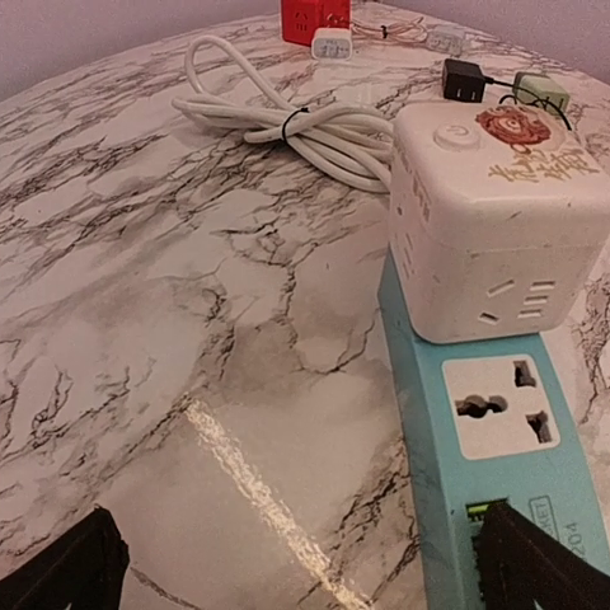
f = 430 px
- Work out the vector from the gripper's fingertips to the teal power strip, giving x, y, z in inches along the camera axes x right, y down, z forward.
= (2.8, -0.2, 0.3)
